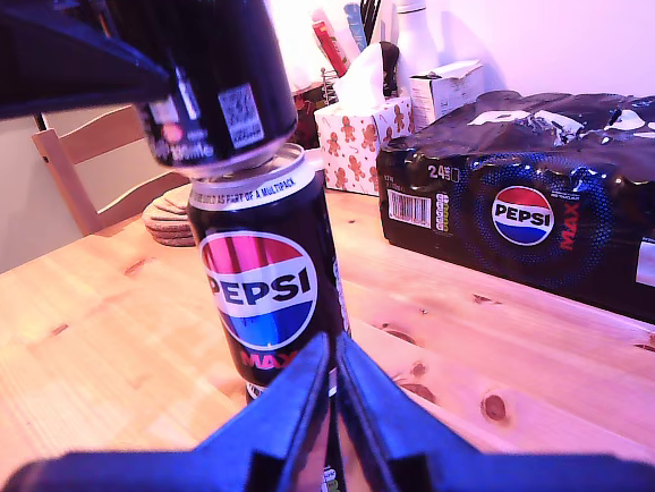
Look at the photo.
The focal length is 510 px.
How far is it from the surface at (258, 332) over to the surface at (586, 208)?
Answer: 31.7 centimetres.
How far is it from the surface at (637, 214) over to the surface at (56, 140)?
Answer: 80.1 centimetres.
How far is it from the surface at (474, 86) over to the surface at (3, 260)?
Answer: 172.4 centimetres.
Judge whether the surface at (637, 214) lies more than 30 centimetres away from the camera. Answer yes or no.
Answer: Yes.
